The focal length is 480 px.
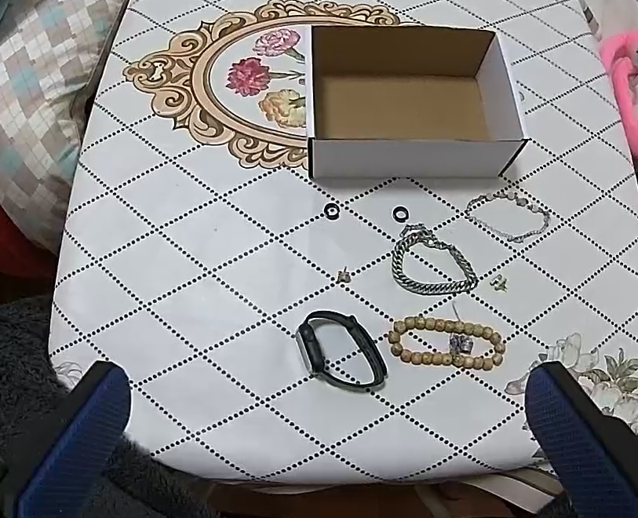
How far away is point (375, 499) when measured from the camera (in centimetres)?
73.2

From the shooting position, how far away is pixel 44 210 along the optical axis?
1.542 feet

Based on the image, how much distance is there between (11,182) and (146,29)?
226 millimetres

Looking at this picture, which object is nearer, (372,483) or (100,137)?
(372,483)

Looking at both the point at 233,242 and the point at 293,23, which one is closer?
the point at 233,242

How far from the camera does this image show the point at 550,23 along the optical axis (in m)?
0.48

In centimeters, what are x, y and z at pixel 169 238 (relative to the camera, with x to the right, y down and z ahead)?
(-13.0, -1.7, 40.5)

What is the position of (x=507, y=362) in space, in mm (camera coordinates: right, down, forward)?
(158, 89, 378)

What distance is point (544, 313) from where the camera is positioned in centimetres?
38.9

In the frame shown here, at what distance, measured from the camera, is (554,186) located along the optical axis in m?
0.42

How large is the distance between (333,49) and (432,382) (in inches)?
12.17

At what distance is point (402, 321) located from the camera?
1.253ft

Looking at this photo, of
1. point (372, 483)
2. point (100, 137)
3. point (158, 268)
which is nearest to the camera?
point (372, 483)

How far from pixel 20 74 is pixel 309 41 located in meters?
0.31

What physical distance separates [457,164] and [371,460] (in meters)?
0.26

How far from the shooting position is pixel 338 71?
445 mm

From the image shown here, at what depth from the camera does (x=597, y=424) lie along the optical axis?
0.08 metres
